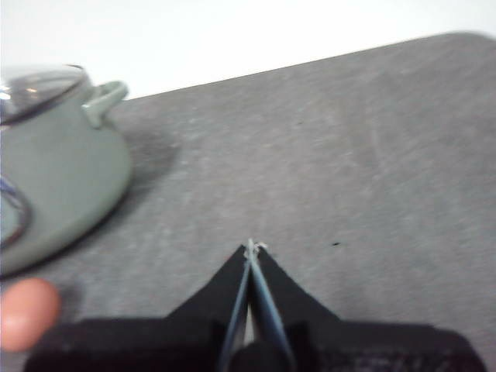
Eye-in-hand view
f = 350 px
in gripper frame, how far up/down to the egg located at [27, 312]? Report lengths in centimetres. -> down 10.5
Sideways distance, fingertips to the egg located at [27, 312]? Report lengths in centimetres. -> left 16.4
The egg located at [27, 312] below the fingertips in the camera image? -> yes
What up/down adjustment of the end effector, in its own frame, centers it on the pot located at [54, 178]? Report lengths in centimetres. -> down 3.4
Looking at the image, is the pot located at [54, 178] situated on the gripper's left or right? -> left
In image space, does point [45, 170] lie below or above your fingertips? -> above
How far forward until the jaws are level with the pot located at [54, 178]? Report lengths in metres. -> 0.176
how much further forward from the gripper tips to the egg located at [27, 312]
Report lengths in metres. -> 0.088
